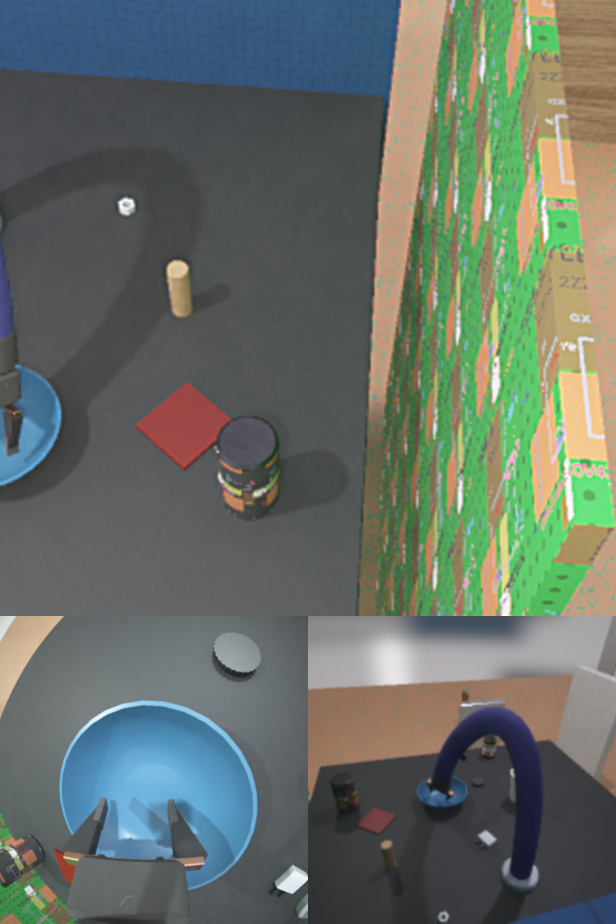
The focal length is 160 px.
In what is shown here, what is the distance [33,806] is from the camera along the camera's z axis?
8.94 inches

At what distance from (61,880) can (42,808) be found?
18.0 centimetres

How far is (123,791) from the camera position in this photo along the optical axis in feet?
0.536

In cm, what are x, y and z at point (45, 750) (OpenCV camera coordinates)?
(-15.5, -2.8, 19.4)

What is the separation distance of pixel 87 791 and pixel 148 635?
0.179 meters

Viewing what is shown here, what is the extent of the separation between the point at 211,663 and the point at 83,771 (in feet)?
0.522

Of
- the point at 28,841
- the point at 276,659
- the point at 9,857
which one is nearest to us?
the point at 276,659

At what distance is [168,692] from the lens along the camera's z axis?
0.138 m

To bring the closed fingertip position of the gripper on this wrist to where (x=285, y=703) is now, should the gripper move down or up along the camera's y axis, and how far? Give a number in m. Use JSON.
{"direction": "up", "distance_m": 0.093}

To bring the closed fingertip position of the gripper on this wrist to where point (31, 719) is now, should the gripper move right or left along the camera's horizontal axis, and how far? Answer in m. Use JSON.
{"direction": "left", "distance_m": 0.178}

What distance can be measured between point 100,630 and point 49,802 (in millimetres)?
255

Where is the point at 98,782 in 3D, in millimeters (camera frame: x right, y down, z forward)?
(-56, 13, 156)

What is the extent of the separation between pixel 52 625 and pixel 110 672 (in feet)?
7.576

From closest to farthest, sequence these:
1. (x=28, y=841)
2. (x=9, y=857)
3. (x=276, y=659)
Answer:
(x=276, y=659) → (x=9, y=857) → (x=28, y=841)

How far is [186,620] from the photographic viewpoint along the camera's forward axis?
117 mm

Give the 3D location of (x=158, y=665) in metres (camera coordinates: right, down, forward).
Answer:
(0.005, -0.102, 0.136)

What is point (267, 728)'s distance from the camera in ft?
0.391

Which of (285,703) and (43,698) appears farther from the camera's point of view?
(43,698)

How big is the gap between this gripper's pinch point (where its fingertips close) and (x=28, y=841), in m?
0.270

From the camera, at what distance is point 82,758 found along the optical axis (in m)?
0.136

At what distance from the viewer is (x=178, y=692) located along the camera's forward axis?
136 mm

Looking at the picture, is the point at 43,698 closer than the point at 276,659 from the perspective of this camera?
No

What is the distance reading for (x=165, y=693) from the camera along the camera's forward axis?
13.9 centimetres

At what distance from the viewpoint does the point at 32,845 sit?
0.745ft

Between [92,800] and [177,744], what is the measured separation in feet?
0.331

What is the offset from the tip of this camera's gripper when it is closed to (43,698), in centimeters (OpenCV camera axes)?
(-14.6, -13.7, 3.9)

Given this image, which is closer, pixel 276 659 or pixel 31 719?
pixel 276 659
